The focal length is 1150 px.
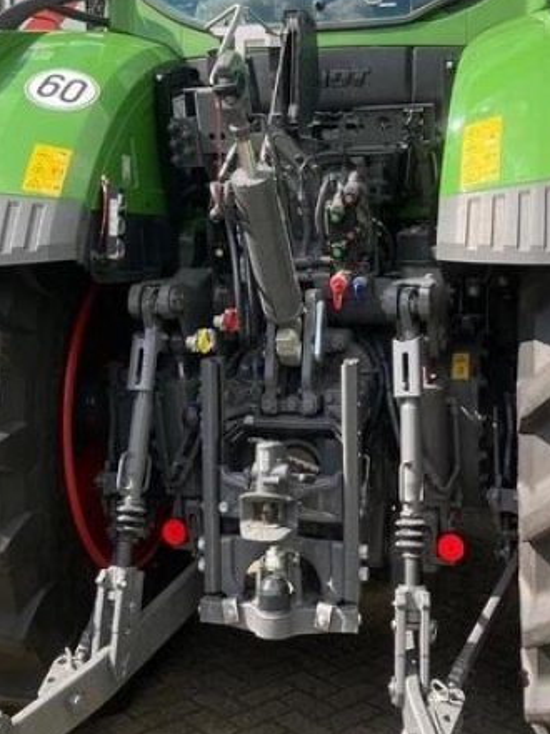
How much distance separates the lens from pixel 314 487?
111 inches

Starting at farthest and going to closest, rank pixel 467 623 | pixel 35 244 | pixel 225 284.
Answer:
pixel 467 623 > pixel 225 284 > pixel 35 244

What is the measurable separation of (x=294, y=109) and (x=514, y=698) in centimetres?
182

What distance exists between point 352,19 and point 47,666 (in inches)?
79.3

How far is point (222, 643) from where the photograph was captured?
383cm

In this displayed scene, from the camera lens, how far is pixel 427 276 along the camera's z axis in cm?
290

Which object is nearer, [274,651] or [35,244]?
[35,244]

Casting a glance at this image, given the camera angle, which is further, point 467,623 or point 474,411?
point 467,623

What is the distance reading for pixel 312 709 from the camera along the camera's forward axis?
3.40 m

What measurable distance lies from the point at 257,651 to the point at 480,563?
3.59 feet

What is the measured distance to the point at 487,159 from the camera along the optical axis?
8.13ft

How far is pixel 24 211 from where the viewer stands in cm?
269

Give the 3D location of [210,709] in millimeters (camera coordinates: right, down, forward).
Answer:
(-184, 991, 3430)

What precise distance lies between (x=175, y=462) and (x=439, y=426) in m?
0.71

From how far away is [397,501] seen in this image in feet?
9.99

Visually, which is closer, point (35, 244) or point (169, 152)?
point (35, 244)

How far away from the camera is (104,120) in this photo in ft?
9.55

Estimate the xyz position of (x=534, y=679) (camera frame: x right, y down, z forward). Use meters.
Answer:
(0.57, 0.69, 2.57)

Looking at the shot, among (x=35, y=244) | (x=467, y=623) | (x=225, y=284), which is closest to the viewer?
(x=35, y=244)

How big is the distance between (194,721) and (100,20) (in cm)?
233

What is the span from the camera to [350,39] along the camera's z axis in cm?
334

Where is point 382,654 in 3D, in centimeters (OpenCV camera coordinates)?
(34, 90, 369)

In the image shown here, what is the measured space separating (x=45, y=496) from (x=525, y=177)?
4.83ft
